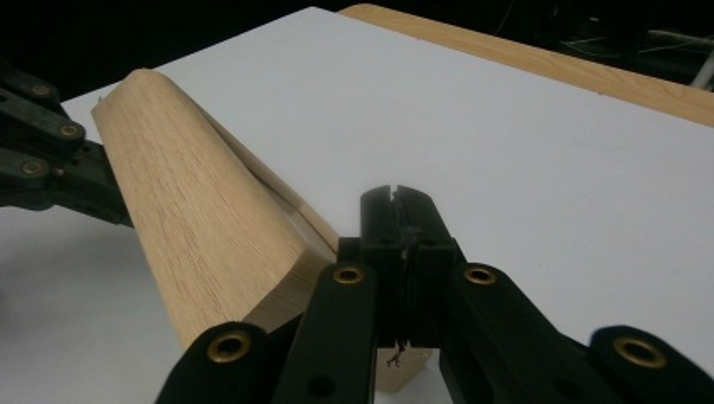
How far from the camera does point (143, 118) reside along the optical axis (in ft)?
0.390

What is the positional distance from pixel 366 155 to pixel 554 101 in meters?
0.170

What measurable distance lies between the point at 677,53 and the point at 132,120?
2.101 m

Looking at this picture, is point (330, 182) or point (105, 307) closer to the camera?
point (105, 307)

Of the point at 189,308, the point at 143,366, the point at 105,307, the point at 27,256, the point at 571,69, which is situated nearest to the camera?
the point at 189,308

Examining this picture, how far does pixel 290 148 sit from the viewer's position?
0.297 meters

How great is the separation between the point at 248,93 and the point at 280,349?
348mm

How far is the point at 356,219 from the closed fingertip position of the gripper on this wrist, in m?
0.125

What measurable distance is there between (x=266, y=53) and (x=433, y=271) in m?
0.423

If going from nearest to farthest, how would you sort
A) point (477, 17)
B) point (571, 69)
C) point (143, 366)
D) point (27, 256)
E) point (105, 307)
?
point (143, 366), point (105, 307), point (27, 256), point (571, 69), point (477, 17)

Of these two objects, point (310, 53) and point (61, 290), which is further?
point (310, 53)

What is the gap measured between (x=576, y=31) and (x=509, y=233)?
6.415 feet

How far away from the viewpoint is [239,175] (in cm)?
9.3

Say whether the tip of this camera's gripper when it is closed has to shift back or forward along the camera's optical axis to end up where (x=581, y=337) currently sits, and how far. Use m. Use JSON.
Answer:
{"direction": "forward", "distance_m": 0.059}

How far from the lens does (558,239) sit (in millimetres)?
211

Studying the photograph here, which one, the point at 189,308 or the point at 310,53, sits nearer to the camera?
the point at 189,308

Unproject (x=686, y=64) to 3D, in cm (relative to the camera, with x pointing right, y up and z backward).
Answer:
(133.4, 55.4, -147.2)

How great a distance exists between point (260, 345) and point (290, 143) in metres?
0.259

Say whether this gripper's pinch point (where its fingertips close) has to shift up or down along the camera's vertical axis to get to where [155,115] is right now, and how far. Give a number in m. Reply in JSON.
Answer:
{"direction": "up", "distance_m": 0.034}

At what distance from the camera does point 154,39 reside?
67.4 centimetres

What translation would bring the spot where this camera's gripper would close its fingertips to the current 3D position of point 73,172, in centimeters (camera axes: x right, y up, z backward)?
(-11.0, 1.7, -1.7)

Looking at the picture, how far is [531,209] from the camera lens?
22.9cm

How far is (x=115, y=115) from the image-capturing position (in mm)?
128

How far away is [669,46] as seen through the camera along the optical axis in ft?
5.158

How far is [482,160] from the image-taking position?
0.265 metres

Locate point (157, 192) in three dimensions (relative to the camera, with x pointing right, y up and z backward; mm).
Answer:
(-53, 2, -96)

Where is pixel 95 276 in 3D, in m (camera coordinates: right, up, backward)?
(-0.161, -0.046, -0.223)
